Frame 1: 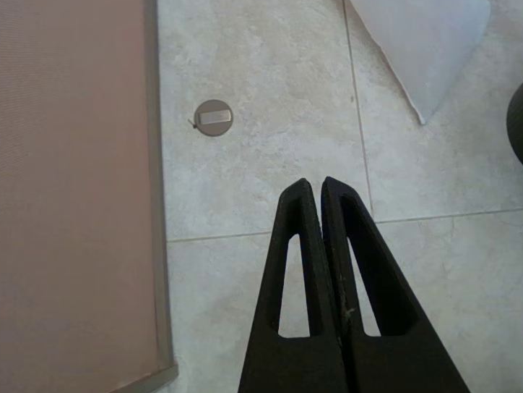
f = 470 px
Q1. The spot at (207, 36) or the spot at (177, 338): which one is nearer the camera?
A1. spot at (177, 338)

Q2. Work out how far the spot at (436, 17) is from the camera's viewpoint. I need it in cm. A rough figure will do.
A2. 62

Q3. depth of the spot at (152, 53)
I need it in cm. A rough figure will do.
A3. 70

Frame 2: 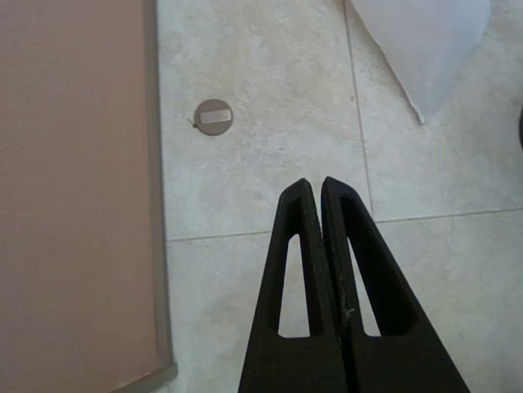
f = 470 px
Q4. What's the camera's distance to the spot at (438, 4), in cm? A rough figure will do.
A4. 61

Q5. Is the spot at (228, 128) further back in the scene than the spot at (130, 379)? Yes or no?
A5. Yes.

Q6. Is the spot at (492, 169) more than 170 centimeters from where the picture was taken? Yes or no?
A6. No.

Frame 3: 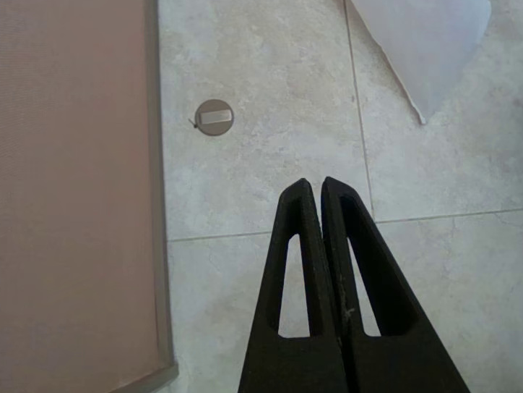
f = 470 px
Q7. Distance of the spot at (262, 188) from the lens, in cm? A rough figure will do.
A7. 68

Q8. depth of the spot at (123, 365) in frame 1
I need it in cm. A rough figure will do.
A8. 47

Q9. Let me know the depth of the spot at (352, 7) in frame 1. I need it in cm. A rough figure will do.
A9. 77

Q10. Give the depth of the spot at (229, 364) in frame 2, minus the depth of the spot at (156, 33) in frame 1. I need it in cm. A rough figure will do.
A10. -11

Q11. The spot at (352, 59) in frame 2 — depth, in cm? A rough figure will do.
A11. 74

